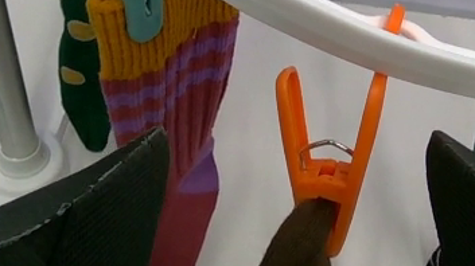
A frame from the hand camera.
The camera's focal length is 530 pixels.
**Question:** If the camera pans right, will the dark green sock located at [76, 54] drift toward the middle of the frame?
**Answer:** no

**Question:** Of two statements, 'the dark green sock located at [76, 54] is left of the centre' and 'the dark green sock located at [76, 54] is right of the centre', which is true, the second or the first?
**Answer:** the first

